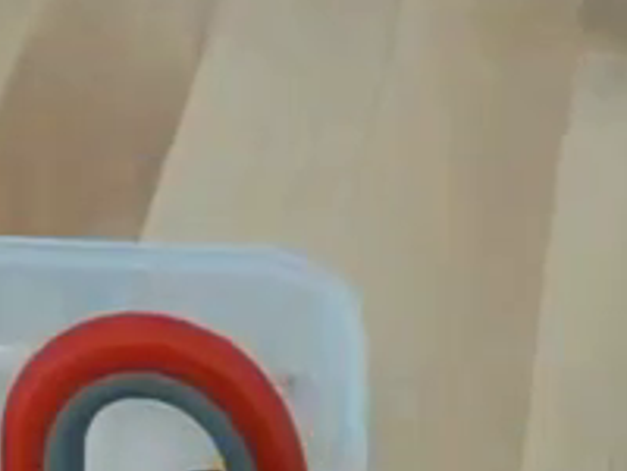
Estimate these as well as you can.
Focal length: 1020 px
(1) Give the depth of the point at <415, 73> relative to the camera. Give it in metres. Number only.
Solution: 0.276
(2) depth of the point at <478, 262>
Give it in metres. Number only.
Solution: 0.244
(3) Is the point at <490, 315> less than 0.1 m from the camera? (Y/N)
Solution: N
